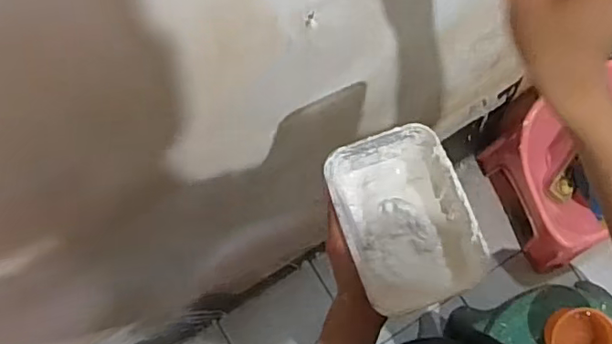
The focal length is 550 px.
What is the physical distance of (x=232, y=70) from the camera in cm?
52.2

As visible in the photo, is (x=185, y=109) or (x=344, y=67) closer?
(x=185, y=109)

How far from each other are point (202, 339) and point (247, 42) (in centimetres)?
118.2

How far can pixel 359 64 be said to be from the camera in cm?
64.5

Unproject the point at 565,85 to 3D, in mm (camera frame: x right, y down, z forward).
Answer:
(161, -54, 321)

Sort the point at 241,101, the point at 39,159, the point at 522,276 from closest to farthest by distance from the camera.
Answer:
the point at 39,159 → the point at 241,101 → the point at 522,276

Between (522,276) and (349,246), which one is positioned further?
(522,276)

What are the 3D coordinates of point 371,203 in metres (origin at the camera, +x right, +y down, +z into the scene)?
(0.069, 0.032, 0.566)

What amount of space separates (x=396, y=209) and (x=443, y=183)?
0.056 meters

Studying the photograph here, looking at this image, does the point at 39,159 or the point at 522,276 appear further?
the point at 522,276

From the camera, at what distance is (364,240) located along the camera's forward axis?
1.797 ft

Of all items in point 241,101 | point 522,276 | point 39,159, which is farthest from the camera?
point 522,276

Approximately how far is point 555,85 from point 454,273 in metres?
0.251

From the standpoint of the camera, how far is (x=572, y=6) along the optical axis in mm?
300

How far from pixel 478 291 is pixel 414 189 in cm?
103.3

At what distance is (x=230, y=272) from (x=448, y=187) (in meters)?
0.893

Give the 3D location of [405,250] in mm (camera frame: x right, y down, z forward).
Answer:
(102, 80, 550)

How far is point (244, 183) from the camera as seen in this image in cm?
127.1

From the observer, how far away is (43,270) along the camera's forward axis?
0.703 m

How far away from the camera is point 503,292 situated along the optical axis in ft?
4.708

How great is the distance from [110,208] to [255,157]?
0.185m

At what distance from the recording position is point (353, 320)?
52.9 centimetres

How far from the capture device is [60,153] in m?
0.523
